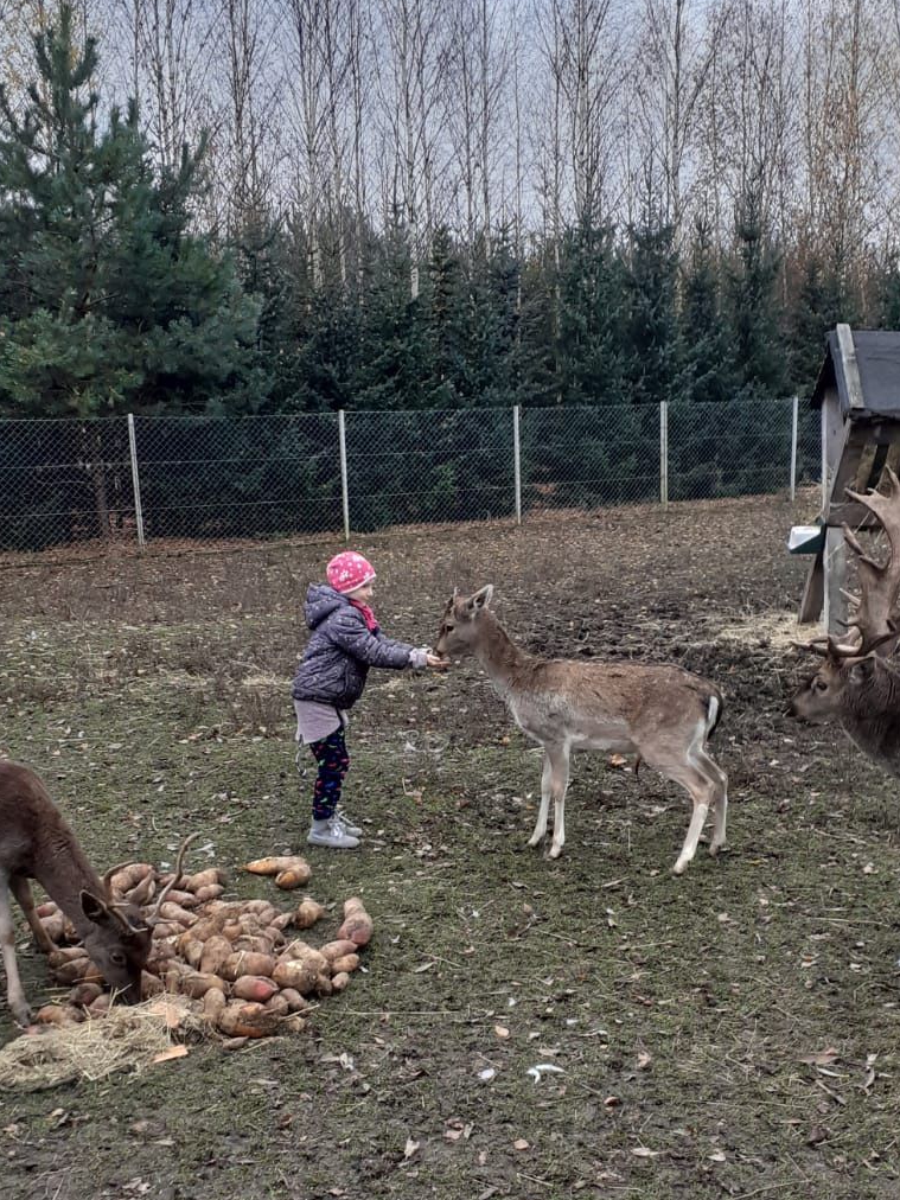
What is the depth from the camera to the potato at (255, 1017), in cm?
523.8
